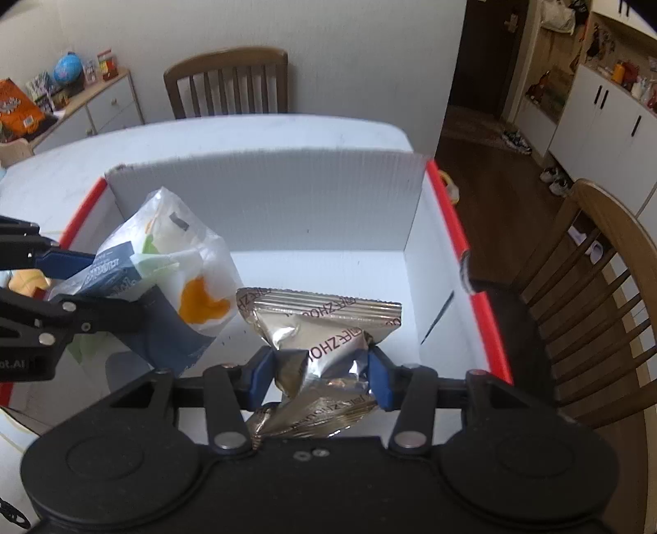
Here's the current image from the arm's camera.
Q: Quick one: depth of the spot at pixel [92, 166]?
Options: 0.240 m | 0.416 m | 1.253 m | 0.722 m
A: 0.416 m
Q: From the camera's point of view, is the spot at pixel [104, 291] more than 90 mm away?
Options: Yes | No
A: Yes
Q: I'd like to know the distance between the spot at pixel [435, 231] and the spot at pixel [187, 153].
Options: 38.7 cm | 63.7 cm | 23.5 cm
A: 38.7 cm
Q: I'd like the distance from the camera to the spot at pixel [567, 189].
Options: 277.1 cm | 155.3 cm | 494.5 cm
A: 155.3 cm
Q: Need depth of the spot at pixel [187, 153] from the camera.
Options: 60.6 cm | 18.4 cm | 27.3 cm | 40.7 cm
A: 40.7 cm
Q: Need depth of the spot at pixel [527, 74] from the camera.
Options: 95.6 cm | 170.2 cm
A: 170.2 cm
